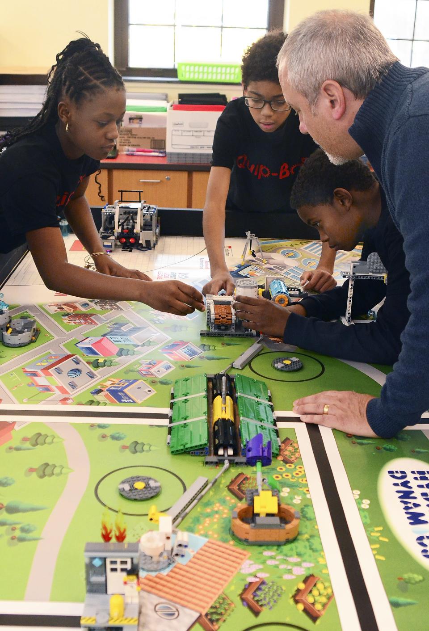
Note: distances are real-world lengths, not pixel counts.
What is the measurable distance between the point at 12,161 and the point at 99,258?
0.44 meters

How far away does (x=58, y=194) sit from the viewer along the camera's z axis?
162 cm

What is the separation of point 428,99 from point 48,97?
1027 millimetres

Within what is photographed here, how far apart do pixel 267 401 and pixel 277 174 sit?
106 cm

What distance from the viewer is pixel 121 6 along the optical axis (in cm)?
396

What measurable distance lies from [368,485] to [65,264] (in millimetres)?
874

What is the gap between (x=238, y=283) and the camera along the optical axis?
1.60 m

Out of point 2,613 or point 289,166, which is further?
point 289,166

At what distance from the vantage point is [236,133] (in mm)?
1980

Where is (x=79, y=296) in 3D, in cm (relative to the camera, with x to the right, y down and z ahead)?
(-34, -5, 157)

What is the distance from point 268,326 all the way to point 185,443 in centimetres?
49

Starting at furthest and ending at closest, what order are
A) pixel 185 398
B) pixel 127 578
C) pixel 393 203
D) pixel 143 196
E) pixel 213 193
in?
pixel 143 196 → pixel 213 193 → pixel 185 398 → pixel 393 203 → pixel 127 578

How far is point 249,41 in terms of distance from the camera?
4059 mm

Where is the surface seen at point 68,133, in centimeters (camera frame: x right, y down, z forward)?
(-36, -45, 154)

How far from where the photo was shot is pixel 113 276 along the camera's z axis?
1.53 m

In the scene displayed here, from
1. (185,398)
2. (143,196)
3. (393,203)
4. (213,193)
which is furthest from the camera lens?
(143,196)

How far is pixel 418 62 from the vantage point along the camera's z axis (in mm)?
4164

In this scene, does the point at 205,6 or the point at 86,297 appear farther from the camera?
the point at 205,6

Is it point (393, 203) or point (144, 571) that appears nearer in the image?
point (144, 571)

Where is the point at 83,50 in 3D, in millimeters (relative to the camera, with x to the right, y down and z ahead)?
(-322, -649, 1547)

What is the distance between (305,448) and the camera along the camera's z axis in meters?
1.10

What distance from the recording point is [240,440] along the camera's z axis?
1.10 metres

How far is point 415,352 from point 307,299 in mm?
710
